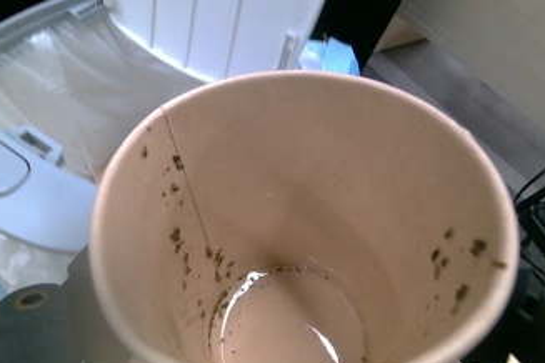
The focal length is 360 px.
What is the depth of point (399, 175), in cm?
9.5
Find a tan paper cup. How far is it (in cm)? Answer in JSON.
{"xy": [304, 248], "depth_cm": 16.3}
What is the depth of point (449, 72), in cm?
182.6
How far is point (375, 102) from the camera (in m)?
0.09
